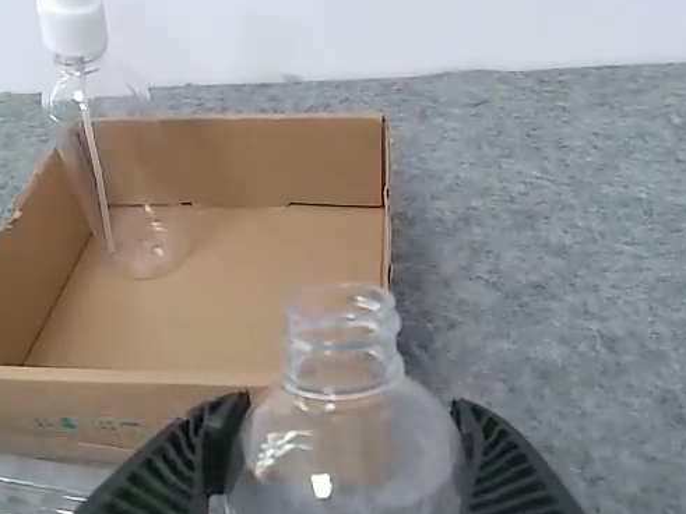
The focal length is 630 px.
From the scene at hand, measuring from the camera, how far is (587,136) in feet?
1.277

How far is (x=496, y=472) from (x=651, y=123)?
0.361 meters

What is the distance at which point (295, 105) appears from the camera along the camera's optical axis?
0.424 m

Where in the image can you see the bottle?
(341, 333)

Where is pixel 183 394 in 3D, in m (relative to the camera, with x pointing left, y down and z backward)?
(0.051, 0.044, -0.198)

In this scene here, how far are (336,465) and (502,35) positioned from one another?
1.279 ft

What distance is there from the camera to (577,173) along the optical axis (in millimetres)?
363

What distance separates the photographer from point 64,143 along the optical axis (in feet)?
0.854

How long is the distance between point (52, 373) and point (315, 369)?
0.122 meters

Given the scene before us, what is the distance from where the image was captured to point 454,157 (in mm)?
377

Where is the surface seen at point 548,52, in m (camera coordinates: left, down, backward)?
(-0.141, -0.141, -0.443)

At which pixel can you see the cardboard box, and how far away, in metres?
(158, 395), 0.199 metres

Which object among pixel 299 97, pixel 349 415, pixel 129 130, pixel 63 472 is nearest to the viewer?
pixel 349 415

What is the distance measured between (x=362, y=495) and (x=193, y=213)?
255mm

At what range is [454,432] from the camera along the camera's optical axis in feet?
0.373

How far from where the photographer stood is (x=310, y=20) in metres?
0.422

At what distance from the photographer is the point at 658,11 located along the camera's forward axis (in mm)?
425

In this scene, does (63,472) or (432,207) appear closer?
(63,472)

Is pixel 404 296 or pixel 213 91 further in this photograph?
pixel 213 91
